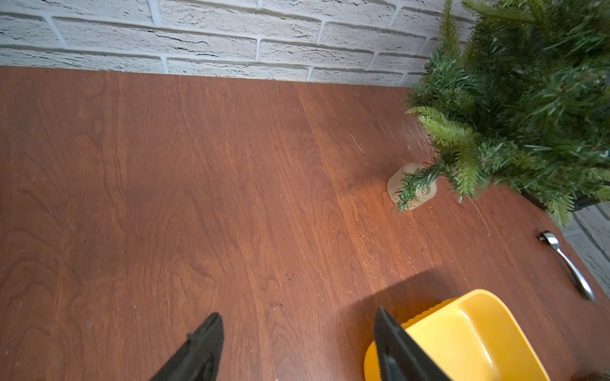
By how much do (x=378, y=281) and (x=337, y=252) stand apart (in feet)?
0.26

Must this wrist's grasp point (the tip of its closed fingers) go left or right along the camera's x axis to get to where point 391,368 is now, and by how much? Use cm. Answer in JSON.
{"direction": "right", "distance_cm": 3.4}

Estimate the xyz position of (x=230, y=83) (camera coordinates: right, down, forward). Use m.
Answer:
(-0.147, -0.222, 0.448)

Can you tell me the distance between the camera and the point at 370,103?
0.54 m

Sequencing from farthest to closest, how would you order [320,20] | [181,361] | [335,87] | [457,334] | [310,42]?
[335,87], [310,42], [320,20], [457,334], [181,361]

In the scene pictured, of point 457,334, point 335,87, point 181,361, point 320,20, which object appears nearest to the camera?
point 181,361

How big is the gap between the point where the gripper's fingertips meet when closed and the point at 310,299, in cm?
23.4

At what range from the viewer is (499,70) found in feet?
0.87

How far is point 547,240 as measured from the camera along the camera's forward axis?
47.5 centimetres

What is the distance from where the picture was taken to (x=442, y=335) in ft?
1.11

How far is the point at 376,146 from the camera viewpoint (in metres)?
0.48

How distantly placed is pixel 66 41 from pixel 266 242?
1.491 feet

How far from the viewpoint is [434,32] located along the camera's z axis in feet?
1.77

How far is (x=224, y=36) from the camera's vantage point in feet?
1.35

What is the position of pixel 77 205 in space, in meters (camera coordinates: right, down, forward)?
(-0.296, 0.011, 0.284)

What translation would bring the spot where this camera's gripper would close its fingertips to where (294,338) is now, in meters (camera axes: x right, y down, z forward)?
(-0.008, 0.127, 0.190)

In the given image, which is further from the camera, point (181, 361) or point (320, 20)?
point (320, 20)

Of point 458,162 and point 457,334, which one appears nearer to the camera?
point 458,162

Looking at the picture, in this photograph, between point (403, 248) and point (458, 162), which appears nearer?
point (458, 162)

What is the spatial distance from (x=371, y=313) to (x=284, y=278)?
142mm

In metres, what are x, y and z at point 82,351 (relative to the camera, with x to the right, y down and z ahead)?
(-0.235, 0.156, 0.229)

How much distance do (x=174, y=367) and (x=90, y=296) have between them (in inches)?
11.21

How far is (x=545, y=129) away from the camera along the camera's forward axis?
8.09 inches

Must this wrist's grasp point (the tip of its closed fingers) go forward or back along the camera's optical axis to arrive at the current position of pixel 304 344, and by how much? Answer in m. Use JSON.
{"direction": "forward", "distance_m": 0.190}

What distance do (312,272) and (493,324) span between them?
288 mm

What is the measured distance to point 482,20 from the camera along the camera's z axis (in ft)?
0.87

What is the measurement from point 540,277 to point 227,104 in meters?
0.72
